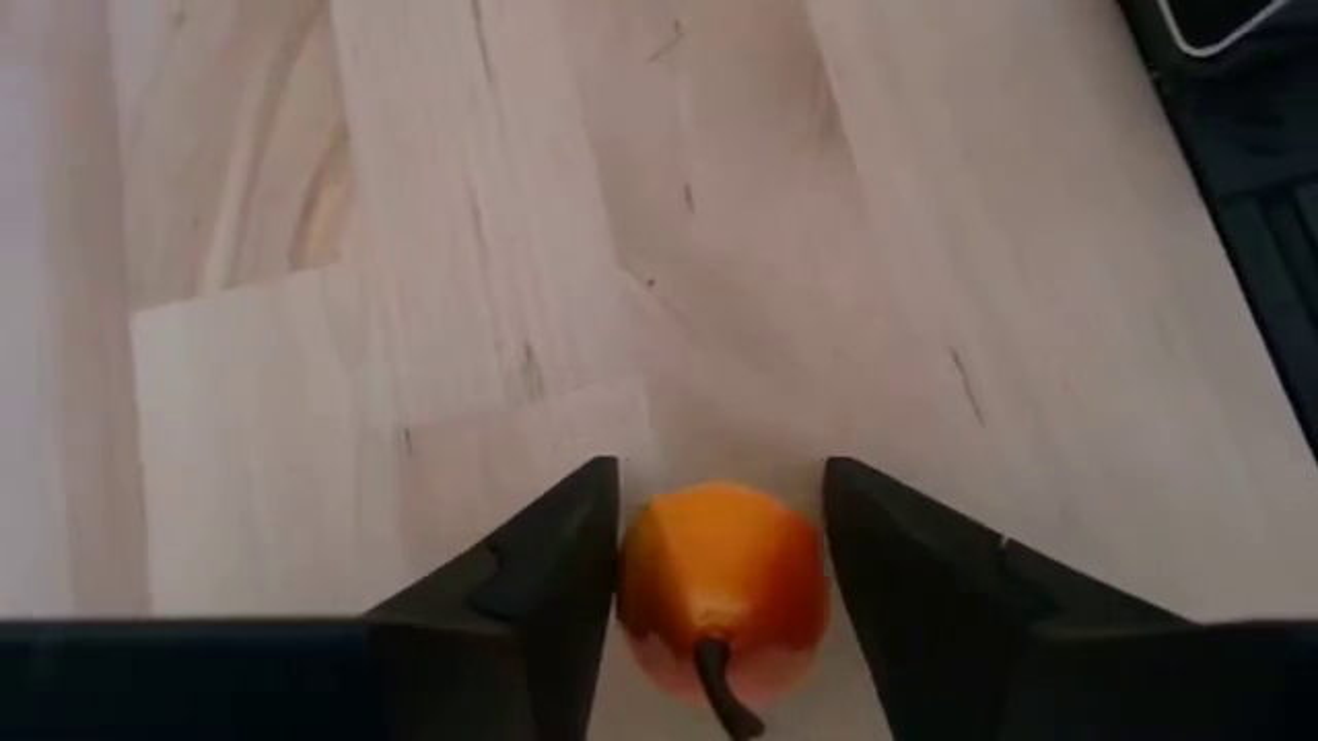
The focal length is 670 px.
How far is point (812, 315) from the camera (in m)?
0.12
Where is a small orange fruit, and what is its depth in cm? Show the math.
Pixel: (721, 585)
Opposite edges: (629, 532), (811, 656)
Apparent size = sqrt((811 - 629)^2 + (656 - 532)^2) = 220 px
Actual size ≈ 3.1 cm
Depth = focal length * actual size / apparent size = 670 * 3.1 / 220 = 9.4 cm
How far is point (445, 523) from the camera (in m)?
0.11
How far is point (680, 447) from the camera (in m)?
0.11
